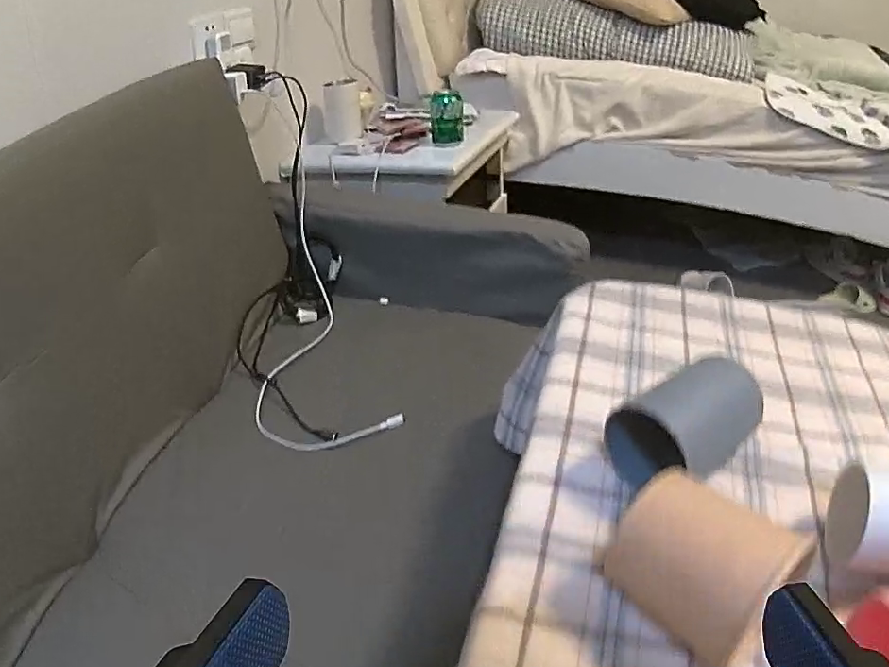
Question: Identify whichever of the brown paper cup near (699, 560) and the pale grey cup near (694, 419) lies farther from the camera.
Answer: pale grey cup

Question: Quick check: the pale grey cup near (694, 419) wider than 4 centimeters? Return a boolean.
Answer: True

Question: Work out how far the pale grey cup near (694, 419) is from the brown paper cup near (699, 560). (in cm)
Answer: 11.3

